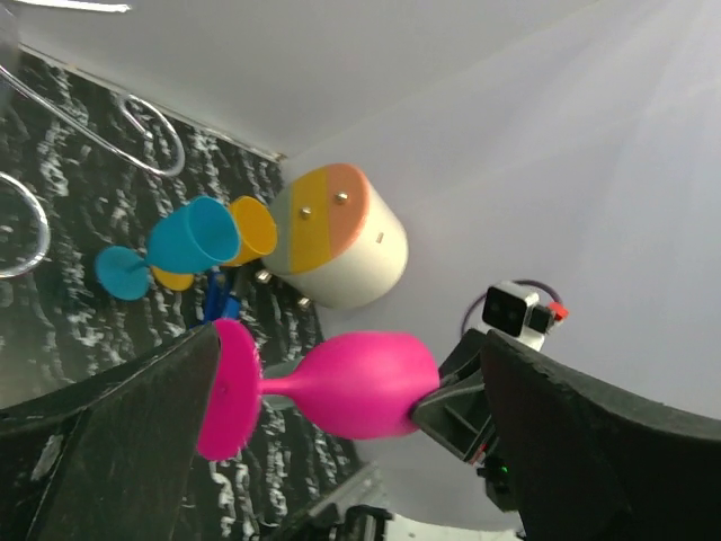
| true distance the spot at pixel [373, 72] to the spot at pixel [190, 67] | 13.8 inches |
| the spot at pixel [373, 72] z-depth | 34.5 inches |
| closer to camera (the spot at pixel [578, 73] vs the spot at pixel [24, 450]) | the spot at pixel [24, 450] |
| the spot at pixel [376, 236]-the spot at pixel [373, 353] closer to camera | the spot at pixel [373, 353] |
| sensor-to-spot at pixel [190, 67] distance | 28.4 inches |
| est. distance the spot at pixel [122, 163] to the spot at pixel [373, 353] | 20.8 inches |
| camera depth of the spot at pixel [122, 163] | 25.2 inches |
